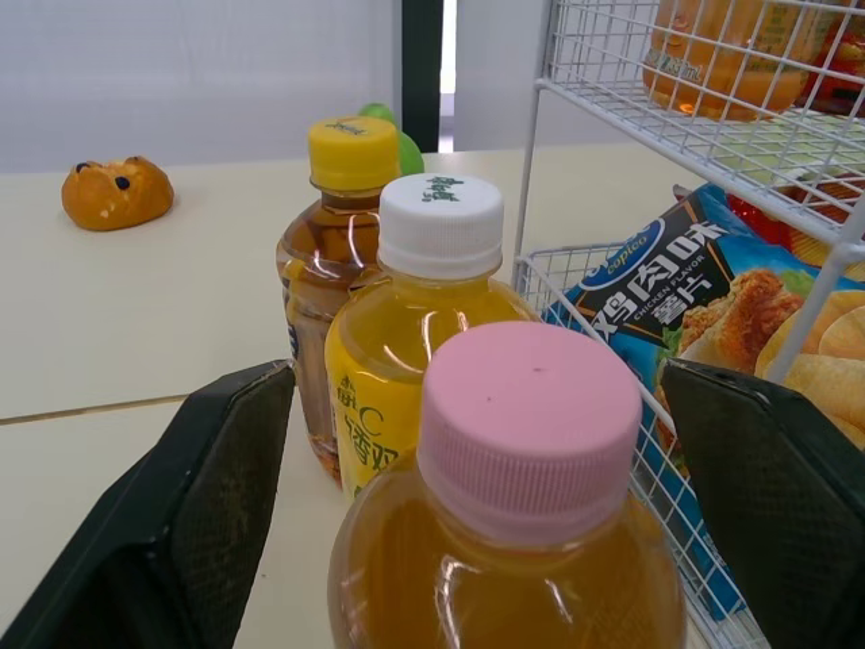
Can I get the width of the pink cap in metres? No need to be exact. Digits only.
0.03
